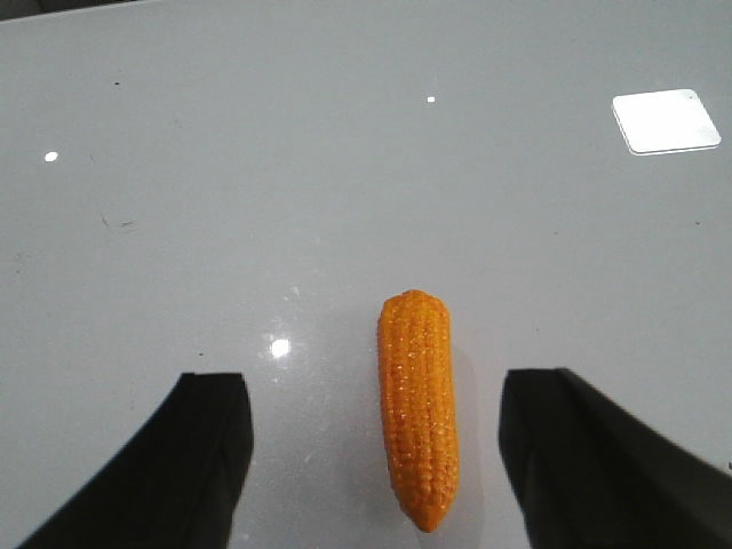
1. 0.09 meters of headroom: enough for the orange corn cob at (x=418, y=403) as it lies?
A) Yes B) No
A
